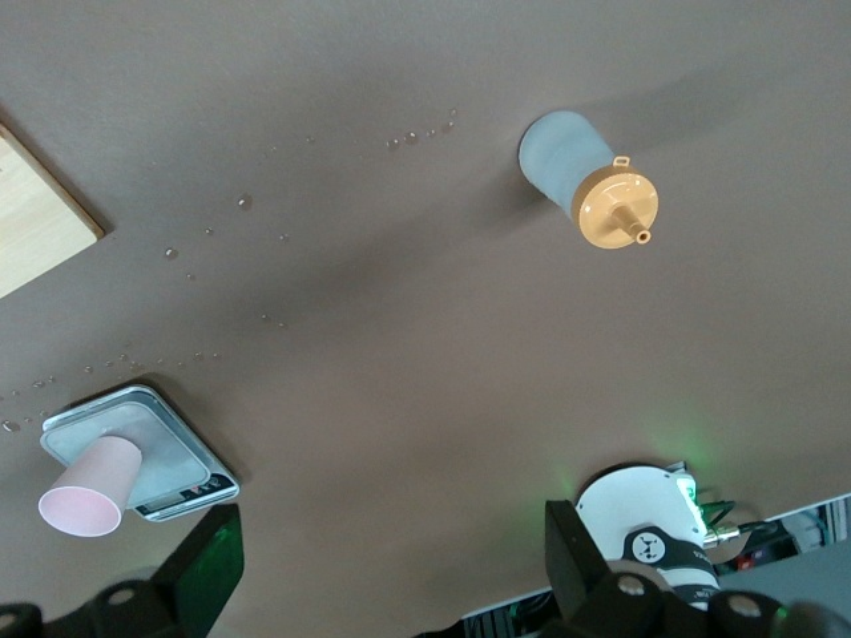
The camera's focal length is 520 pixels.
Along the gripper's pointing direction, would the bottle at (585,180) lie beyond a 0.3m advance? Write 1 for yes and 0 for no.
0
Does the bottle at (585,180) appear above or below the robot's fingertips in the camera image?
above
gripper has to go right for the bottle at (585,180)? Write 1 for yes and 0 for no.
1
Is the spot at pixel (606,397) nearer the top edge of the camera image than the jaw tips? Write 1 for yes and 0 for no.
1
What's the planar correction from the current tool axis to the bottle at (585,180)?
right: 0.118m, then up: 0.133m
